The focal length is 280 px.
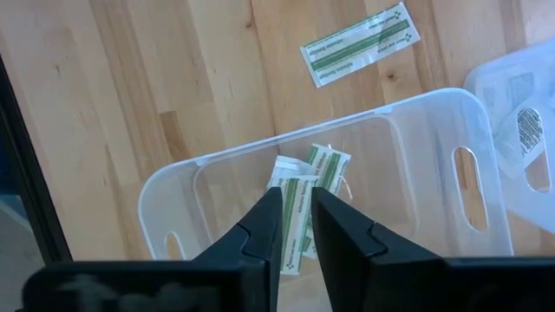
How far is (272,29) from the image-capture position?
0.710ft

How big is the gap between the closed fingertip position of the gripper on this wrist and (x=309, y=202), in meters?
0.114

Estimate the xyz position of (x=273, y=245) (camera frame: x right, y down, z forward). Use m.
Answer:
(-0.001, 0.022, 0.067)

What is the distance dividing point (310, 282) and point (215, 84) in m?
0.179

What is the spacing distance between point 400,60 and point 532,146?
13.2cm

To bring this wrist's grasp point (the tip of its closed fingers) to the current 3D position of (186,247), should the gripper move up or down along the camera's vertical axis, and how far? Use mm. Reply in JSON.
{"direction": "down", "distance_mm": 57}

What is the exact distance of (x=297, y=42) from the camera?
0.219m

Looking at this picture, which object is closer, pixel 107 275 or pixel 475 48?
pixel 107 275

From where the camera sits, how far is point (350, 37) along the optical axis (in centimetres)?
22.2

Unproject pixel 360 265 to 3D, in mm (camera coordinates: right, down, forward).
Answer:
(19, 26, 64)

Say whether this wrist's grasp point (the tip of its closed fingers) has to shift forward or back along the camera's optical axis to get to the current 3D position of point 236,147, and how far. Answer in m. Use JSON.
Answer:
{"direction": "forward", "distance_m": 0.112}

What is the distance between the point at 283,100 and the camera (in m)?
0.223

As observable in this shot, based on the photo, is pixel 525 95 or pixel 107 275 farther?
pixel 525 95

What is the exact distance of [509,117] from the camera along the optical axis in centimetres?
23.0

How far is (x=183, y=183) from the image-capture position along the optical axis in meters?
0.222

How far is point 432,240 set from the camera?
24.5 centimetres

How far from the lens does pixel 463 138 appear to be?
23.9 cm

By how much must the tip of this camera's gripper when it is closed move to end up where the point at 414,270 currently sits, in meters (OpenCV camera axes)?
(0.012, 0.000, -0.064)

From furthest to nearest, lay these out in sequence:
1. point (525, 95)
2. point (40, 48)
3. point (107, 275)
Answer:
point (525, 95) > point (40, 48) > point (107, 275)

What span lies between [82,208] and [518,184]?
0.324 metres

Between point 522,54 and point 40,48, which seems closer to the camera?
point 40,48

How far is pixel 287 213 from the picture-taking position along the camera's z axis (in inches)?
8.60

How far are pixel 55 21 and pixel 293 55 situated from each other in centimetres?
17.6

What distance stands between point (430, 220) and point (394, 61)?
0.139 meters

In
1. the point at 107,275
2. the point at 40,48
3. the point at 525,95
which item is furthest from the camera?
the point at 525,95

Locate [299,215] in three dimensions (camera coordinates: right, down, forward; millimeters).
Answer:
(18, 48, 221)

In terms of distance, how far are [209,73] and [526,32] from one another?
264mm
